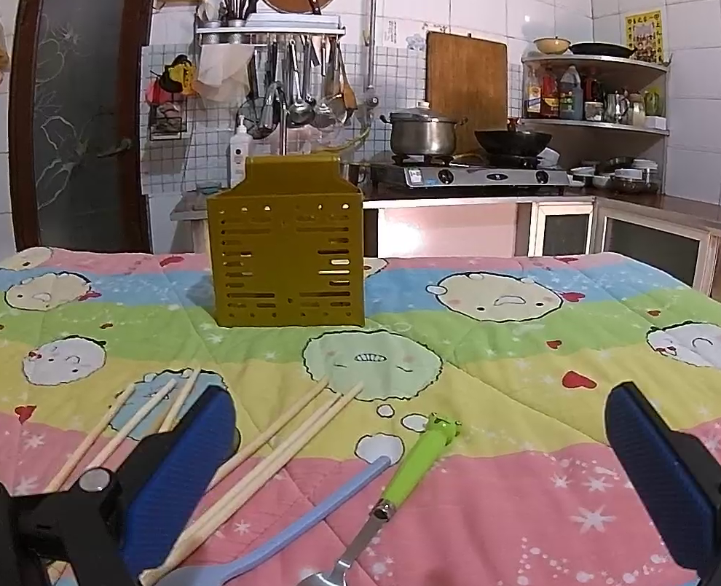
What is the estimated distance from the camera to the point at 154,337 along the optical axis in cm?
40.6

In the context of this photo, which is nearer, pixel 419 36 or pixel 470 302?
pixel 470 302

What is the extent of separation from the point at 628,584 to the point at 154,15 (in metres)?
1.987

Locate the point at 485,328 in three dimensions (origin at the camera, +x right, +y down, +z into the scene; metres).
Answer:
(0.117, 0.034, 0.411)

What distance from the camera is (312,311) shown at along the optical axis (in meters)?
0.442

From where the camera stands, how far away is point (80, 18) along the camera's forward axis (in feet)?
4.302

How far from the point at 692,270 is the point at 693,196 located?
71.9 cm

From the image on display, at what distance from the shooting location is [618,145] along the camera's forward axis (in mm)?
1973

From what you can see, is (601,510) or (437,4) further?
(437,4)

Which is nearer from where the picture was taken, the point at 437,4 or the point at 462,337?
the point at 462,337

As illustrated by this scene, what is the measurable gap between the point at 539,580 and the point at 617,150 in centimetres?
239.0

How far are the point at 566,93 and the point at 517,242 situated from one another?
90.7 cm

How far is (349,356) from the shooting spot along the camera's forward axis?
371 mm

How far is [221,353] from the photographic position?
38.1 centimetres

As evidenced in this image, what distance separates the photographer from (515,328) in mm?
404

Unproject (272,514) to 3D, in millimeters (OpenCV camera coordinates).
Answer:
(-48, 115, 210)

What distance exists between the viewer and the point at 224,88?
1.455 metres

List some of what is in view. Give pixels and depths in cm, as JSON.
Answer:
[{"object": "green-handled fork", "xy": [373, 520], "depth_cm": 20.5}, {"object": "blue spoon", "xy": [264, 545], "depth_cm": 18.7}]
